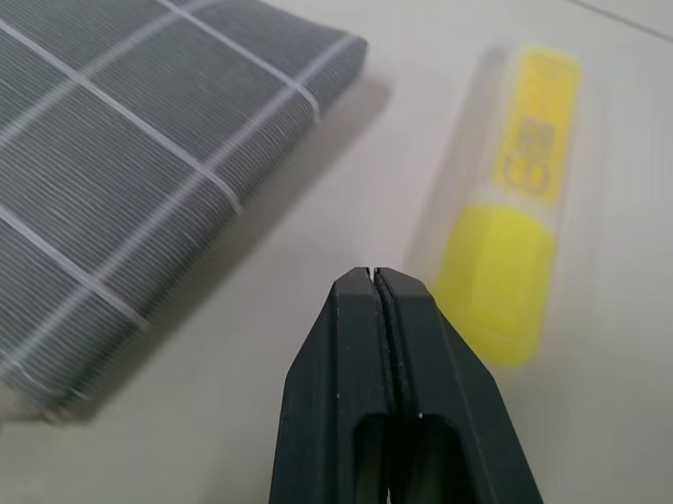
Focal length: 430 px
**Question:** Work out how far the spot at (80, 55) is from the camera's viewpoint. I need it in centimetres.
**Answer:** Estimated at 11.7 centimetres.

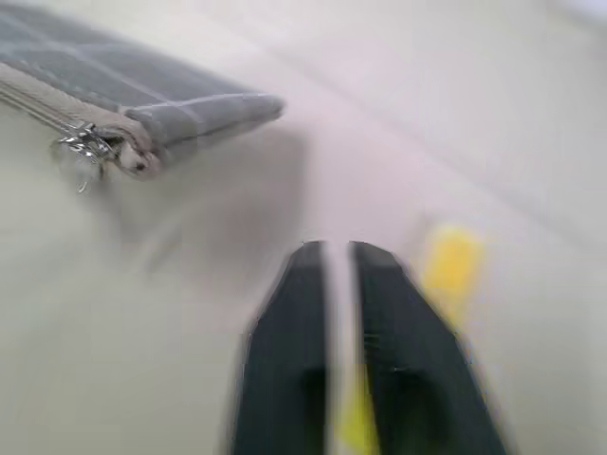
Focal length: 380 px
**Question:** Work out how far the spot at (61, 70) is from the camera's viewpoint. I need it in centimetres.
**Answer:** Estimated at 11.0 centimetres.

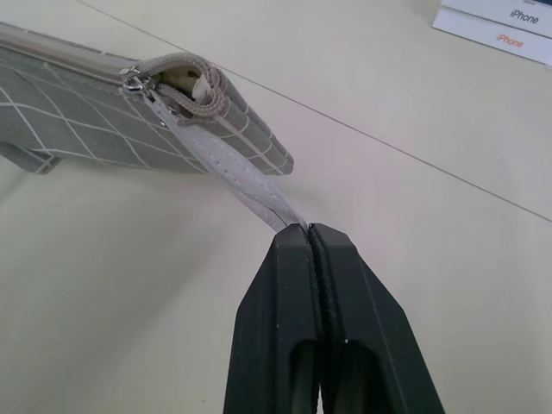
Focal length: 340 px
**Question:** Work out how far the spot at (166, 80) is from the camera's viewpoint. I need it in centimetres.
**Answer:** Estimated at 10.1 centimetres.

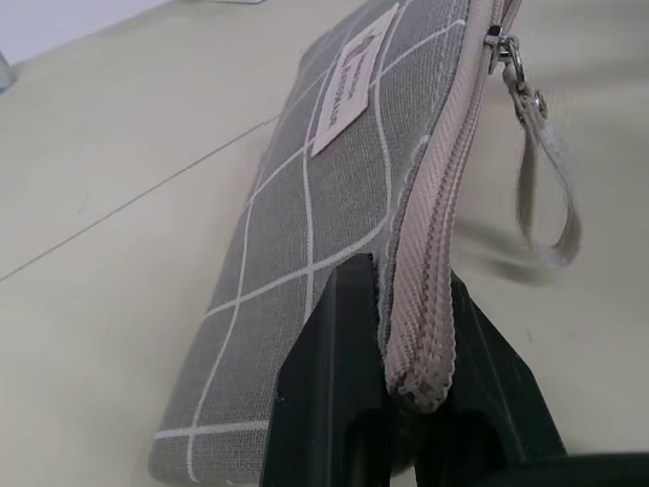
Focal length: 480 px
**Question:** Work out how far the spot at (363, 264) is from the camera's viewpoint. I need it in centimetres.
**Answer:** Estimated at 8.3 centimetres.

